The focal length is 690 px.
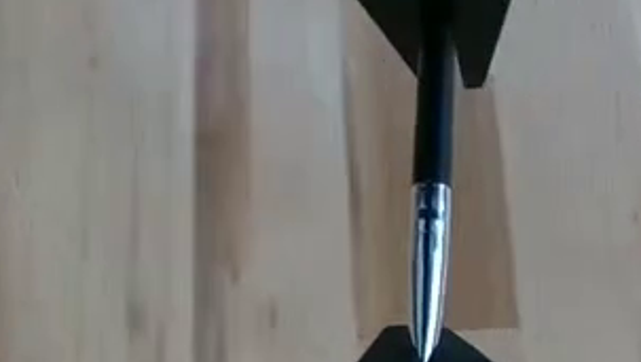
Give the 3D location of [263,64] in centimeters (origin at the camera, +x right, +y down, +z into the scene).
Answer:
(-1.7, -3.5, 21.4)

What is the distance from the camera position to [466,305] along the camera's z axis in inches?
7.21

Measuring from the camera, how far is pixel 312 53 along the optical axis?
21.4 cm

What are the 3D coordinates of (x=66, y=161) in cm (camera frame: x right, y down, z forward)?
(-7.5, -0.5, 20.9)

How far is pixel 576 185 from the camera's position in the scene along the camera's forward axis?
192 millimetres

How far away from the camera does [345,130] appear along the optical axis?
0.204 m

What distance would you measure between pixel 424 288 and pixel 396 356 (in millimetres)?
15

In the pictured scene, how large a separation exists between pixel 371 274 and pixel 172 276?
0.184ft

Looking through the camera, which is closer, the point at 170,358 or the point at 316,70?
the point at 170,358

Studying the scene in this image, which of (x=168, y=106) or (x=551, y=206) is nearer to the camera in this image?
(x=551, y=206)

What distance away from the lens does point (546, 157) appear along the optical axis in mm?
195

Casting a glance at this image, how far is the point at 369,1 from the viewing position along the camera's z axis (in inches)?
4.67

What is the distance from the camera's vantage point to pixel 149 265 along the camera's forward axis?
0.196 meters

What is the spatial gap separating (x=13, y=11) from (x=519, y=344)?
187 mm

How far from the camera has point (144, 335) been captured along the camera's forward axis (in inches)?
7.43

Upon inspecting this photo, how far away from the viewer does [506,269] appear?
185mm

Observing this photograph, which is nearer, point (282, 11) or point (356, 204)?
point (356, 204)

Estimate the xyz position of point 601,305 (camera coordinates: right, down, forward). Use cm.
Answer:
(7.7, 3.4, 17.9)

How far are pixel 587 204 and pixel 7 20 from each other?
18.9 cm

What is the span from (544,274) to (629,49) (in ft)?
0.248

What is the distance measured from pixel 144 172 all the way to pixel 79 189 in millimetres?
20
